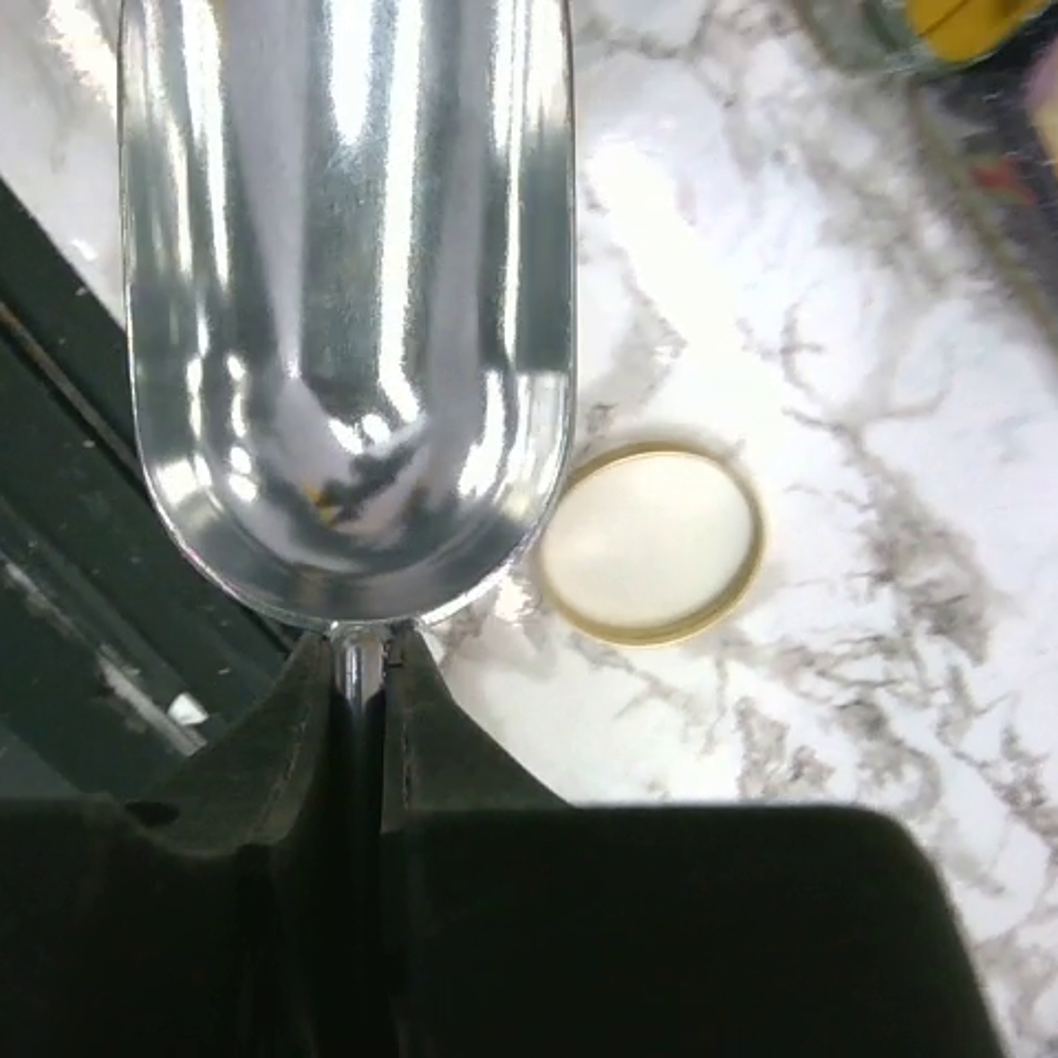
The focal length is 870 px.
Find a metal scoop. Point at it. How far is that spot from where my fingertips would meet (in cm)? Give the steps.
Where the fingertips would meet: pixel (369, 648), depth: about 14.9 cm
Metal scoop: pixel (347, 166), depth: about 11.1 cm
Forward = object depth - fingertip depth = 11.1 - 14.9 = -3.8 cm
Right of the fingertips: about -0.1 cm
Down from the fingertips: about -6.7 cm
Total distance = sqrt(forward^2 + right^2 + down^2) = sqrt((-3.8)^2 + (-0.1)^2 + (-6.7)^2) = 7.7 cm
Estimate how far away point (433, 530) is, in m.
0.116
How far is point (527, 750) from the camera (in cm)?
38.7
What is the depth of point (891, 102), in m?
0.267
